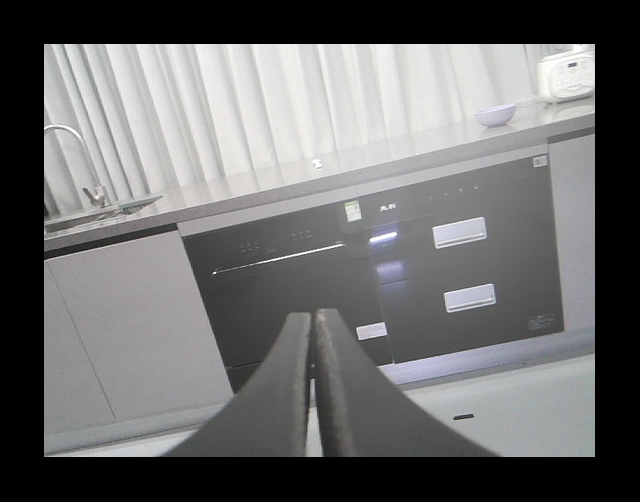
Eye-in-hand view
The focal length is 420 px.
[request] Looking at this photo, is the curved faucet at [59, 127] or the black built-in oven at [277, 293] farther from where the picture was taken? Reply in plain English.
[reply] the curved faucet
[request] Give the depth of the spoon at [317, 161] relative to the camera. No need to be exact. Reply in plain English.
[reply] About 162 centimeters.
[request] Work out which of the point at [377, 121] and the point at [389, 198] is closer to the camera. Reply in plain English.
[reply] The closer one is the point at [389, 198].
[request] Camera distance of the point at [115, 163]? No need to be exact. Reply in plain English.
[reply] Close to 198 centimeters.
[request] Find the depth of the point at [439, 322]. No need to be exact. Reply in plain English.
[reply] Looks like 148 centimeters.
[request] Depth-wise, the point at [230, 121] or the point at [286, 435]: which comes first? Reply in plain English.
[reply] Closer: the point at [286, 435]
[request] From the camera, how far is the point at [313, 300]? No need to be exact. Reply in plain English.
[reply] I'd say 145 centimeters.
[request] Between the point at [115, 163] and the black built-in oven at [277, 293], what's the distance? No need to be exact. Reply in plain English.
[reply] My estimate is 109 centimeters.
